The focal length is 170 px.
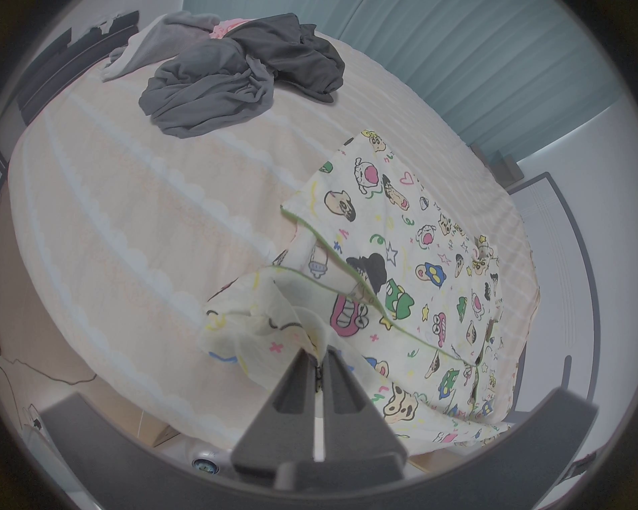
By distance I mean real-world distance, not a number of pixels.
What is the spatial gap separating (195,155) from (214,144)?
0.026 m

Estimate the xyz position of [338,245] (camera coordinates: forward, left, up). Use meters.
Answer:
(0.150, -0.016, 0.009)

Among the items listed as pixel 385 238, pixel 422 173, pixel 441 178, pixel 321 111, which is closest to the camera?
pixel 385 238

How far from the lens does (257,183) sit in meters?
0.160

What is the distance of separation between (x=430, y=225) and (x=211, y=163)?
0.309 metres

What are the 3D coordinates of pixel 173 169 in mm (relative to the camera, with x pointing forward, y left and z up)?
(129, 143, 85)

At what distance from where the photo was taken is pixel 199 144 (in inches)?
5.74

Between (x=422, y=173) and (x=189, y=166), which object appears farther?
(x=422, y=173)

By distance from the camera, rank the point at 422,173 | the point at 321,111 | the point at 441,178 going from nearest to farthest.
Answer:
the point at 321,111 → the point at 422,173 → the point at 441,178

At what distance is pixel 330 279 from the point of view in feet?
0.511

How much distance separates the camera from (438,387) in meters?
0.180

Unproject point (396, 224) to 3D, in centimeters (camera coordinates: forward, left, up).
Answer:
(20.7, -9.7, 3.9)

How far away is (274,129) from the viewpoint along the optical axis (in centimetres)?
19.0

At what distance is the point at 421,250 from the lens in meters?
0.216

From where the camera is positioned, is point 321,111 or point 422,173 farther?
point 422,173

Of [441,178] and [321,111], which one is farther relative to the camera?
[441,178]

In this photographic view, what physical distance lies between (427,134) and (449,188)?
0.242 m

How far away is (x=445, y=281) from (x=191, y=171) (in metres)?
0.354

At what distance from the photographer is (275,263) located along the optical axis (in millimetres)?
140

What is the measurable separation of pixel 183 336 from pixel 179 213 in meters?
0.101

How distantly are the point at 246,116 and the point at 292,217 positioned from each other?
0.514 ft

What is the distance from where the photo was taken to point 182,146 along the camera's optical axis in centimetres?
13.7

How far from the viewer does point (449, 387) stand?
0.616ft
